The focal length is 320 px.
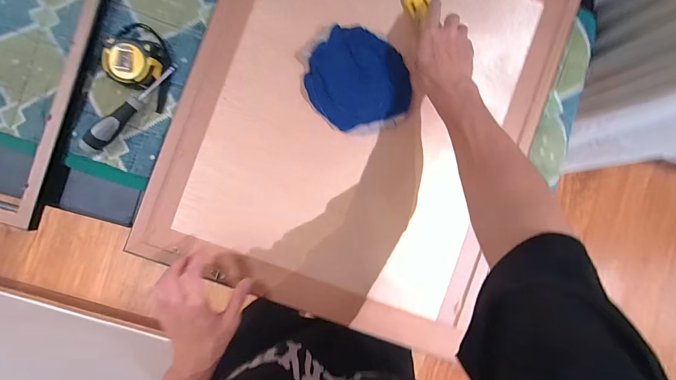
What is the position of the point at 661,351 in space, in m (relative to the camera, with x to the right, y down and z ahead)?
(1.383, 0.690, 1.367)

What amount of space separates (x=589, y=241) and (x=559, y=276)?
1.430m

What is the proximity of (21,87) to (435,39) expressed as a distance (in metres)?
0.583

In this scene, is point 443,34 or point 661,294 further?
point 661,294

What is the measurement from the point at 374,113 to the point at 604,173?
1312 mm

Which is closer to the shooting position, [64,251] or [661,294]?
[64,251]

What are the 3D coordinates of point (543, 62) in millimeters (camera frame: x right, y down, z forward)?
(315, -196, 490)

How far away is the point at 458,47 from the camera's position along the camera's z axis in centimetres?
40.0

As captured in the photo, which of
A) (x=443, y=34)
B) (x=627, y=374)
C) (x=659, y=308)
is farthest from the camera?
(x=659, y=308)

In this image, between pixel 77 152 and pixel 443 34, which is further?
pixel 77 152

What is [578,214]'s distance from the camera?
132.1 centimetres

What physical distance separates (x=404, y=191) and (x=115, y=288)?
49.95 inches

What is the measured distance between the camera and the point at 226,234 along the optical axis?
46.5 centimetres

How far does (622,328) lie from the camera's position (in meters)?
0.207

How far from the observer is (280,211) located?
48.6cm

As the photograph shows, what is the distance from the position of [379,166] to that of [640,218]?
57.85 inches

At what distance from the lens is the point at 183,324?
372mm

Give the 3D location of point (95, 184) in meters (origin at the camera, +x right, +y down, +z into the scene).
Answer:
(-0.362, -0.009, 0.476)

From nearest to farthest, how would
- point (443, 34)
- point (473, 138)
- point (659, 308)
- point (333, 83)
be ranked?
point (473, 138) < point (443, 34) < point (333, 83) < point (659, 308)

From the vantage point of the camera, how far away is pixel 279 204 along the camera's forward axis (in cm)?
48.6

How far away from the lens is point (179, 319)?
0.374 m

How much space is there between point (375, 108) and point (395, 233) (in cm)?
18.6

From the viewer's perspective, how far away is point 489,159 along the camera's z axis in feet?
1.053
